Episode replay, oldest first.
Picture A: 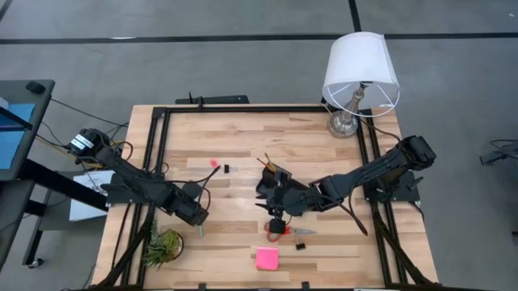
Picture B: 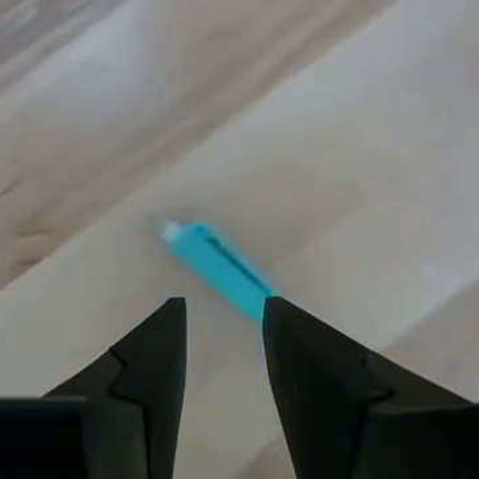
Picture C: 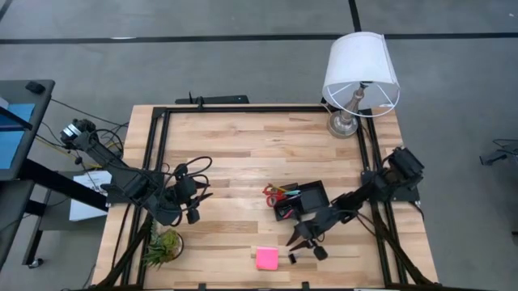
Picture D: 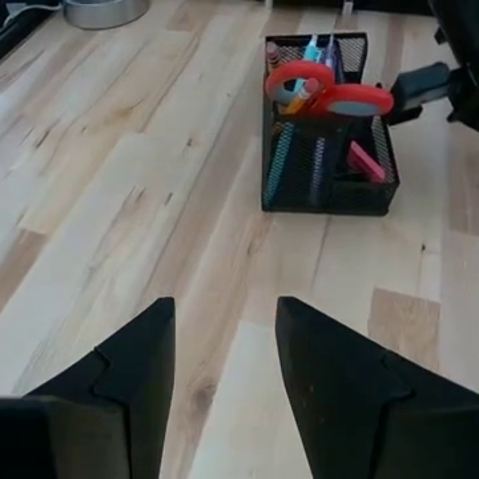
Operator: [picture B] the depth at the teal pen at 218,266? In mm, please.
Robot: 126 mm
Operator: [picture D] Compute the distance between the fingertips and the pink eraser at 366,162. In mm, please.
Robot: 292 mm
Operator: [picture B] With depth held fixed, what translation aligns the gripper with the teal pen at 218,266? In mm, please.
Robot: 1 mm left, 6 mm up
